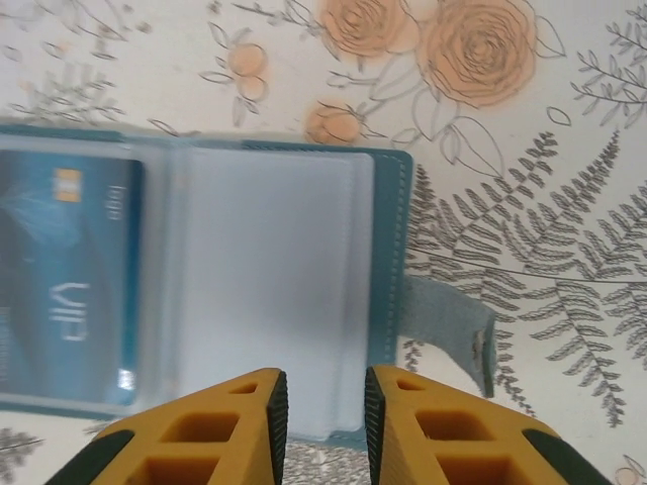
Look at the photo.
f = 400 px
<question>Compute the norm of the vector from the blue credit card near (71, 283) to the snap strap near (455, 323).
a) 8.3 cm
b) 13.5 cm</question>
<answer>b</answer>
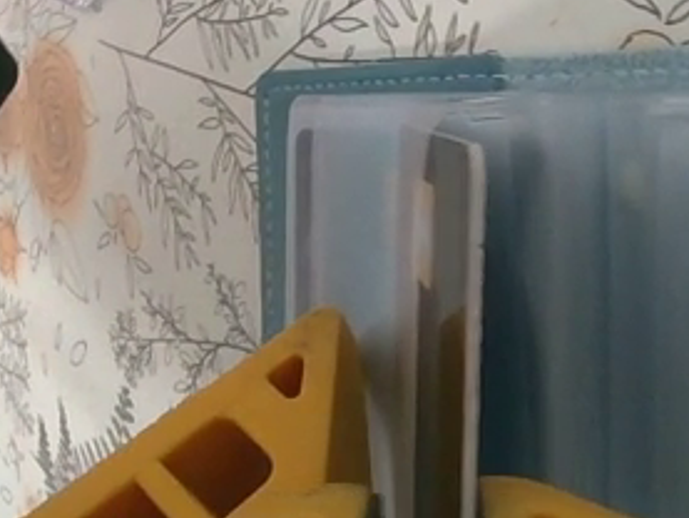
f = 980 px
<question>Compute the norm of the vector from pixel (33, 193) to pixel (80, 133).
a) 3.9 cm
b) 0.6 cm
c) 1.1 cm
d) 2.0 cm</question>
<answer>a</answer>
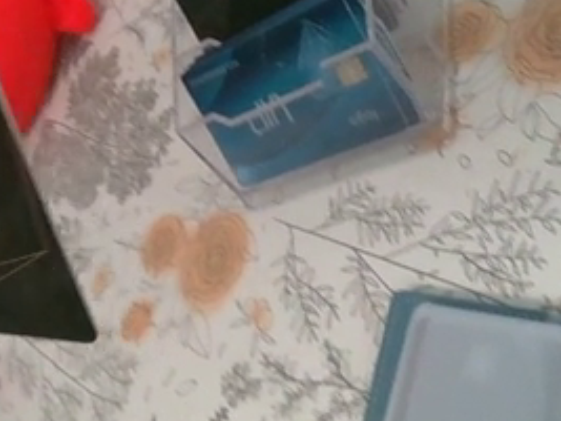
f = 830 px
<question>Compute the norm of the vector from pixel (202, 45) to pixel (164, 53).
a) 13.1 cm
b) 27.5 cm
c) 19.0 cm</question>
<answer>a</answer>
